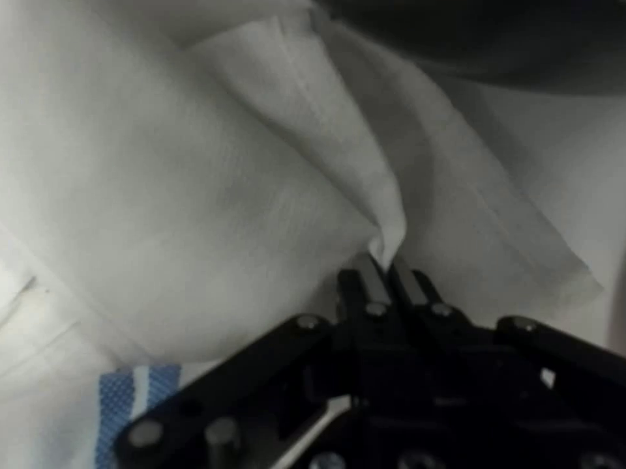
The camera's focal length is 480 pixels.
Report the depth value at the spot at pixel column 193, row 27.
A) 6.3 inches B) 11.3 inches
A

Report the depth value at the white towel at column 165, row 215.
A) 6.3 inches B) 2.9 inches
A

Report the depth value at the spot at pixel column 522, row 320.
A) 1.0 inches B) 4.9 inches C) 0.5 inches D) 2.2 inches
B

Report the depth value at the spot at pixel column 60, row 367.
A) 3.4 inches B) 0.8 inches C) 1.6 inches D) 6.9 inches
D

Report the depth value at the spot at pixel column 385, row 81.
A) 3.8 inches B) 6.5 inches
B

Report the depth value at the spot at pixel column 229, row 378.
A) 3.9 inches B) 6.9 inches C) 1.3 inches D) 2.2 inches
A

